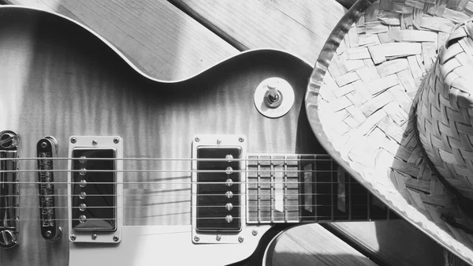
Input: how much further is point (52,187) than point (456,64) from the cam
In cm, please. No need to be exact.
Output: 12 cm.
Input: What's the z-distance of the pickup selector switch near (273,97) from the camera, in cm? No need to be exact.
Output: 57 cm.
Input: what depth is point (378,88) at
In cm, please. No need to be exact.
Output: 52 cm.
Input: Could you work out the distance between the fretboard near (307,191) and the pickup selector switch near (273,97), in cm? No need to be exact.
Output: 8 cm.
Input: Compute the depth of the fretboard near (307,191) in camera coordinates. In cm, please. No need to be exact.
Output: 56 cm.
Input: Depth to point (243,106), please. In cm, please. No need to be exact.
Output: 58 cm.
